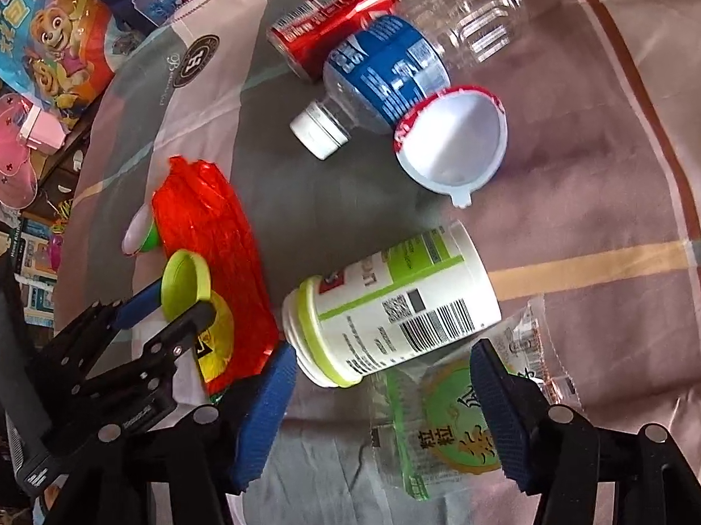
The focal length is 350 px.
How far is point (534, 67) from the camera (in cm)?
18.6
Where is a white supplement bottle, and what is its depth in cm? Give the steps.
Pixel: (394, 314)
Edge pixels: (366, 257), (410, 360)
Span in pixels = √((410 - 366)² + (360 - 257)²) = 112 px
Real span ≈ 4.8 cm
Depth = focal length · real span / span in pixels = 350 · 4.8 / 112 = 15.0 cm
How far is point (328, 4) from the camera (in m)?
0.200
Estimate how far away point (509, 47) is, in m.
0.195
